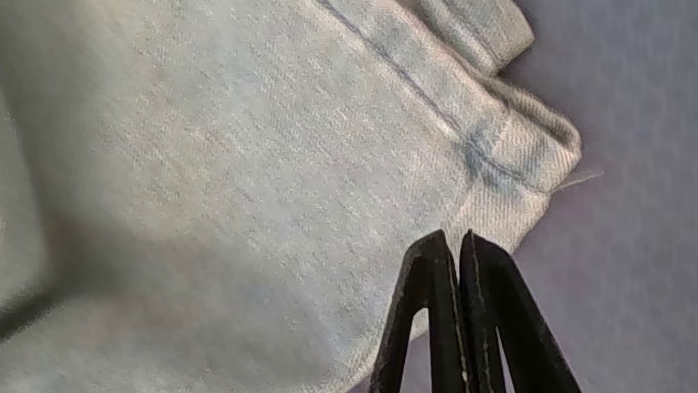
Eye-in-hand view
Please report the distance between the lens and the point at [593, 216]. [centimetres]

I'd estimate 18.1 centimeters.

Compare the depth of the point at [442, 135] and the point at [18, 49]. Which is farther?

The point at [18, 49], by depth.

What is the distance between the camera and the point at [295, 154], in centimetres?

Around 19.3 centimeters.

